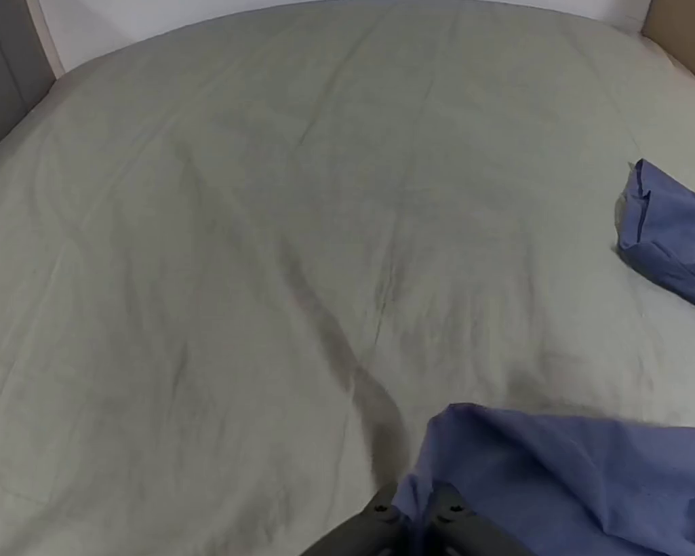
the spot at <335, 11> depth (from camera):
62.4 cm.
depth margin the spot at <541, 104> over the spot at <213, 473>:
18.5 cm.
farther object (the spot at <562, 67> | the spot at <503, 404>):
The spot at <562, 67>.
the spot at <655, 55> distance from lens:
52.9 cm.
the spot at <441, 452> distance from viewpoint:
14.8 cm.
